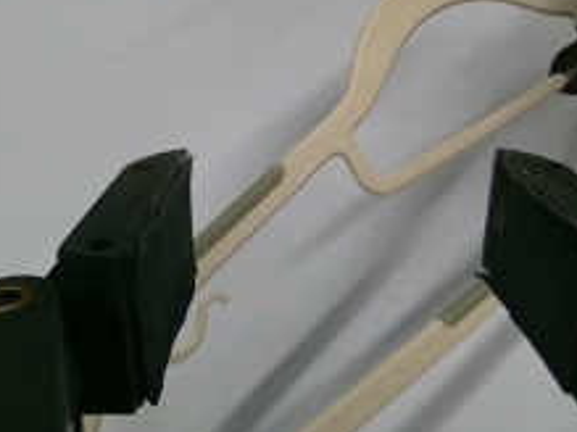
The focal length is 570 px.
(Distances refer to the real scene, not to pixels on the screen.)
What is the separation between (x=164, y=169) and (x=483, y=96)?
0.864 ft

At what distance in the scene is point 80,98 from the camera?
0.970 ft

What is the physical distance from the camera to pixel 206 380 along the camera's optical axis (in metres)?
0.226

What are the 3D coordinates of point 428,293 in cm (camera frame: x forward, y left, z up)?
(25.2, -6.2, -3.4)

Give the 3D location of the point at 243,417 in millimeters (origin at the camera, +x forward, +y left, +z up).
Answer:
(220, 17, -76)

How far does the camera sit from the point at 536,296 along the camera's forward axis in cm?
9.0

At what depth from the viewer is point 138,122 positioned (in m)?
0.290

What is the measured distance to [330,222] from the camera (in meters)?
0.267

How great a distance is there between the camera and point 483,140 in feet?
0.987

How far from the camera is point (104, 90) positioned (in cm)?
30.0

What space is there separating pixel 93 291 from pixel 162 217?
16 millimetres

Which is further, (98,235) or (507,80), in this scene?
(507,80)

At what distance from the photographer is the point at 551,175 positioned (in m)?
0.095

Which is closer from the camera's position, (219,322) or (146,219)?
(146,219)

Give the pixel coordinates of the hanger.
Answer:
[362, 77]

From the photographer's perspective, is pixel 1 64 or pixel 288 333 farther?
pixel 1 64

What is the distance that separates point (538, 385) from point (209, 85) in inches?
8.43

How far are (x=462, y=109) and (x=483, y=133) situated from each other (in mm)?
20
